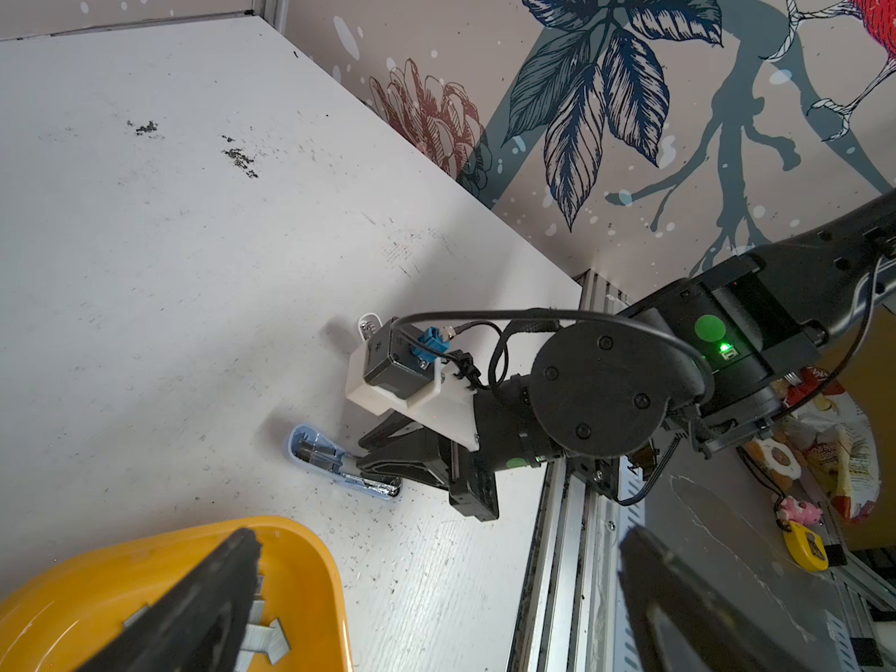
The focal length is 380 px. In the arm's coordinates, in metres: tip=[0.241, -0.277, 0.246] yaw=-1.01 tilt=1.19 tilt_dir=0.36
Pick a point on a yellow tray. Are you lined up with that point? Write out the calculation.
Yellow tray: at (61, 617)
Where the gripper would land if lowered vertically: (286, 615)
Gap right in the image: about -0.114 m
Gap up in the image: about -0.004 m
Image right, in the arm's axes = (cos(yaw), sin(yaw)) = (cos(-1.01), sin(-1.01)) = (0.532, -0.847)
Image up, in the arm's axes = (-sin(yaw), cos(yaw)) = (0.847, 0.532)
Move = gap right * image right + gap up * image up = -0.114 * (0.532, -0.847) + (-0.004) * (0.847, 0.532) = (-0.064, 0.094) m
New position = tip + move = (0.241, -0.277) + (-0.064, 0.094) = (0.177, -0.183) m
Length of the move = sqrt((-0.064)^2 + 0.094^2) = 0.114 m
Lined up (within 0.02 m)? 0.114 >= 0.02, so no
